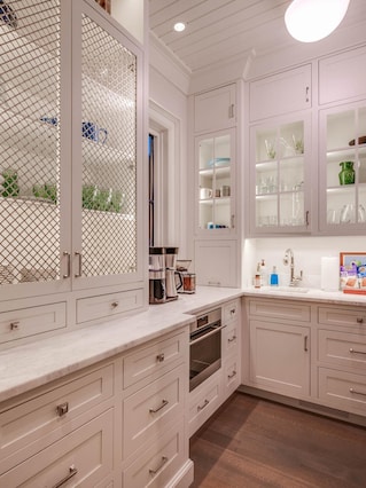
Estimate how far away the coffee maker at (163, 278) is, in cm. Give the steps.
Edges: (163, 246), (162, 303)
Physical size ≈ 40.1 cm
Size in pixels = √((163 - 162)² + (303 - 246)²) = 57 px
Focal length ≈ 300 px
Depth = focal length · physical size / size in pixels = 300 · 40.1 / 57 = 211.1 cm
